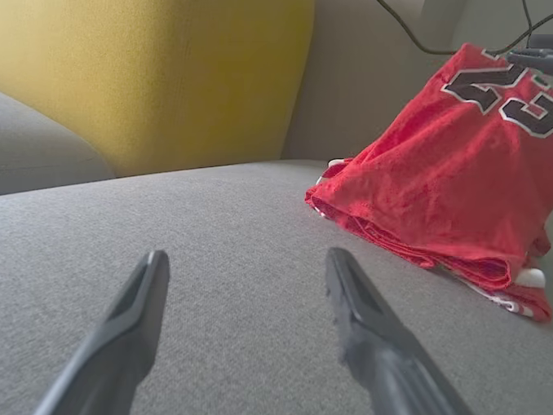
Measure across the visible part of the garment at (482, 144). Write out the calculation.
True size ≈ 16.3 cm
Opposite edges: (422, 267), (521, 67)
Size in pixels = √((521 − 422)² + (267 − 67)²) = 223 px
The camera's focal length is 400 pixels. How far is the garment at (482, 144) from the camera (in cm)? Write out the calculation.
Distance = focal length × true size / size in pixels = 400 × 16.3 / 223 = 29.2 cm
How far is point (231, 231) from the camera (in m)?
0.264
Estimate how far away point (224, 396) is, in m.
0.136
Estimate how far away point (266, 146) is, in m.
0.658
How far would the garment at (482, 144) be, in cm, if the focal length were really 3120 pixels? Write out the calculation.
Distance = focal length × true size / size in pixels = 3120 × 16.3 / 223 = 228.1 cm
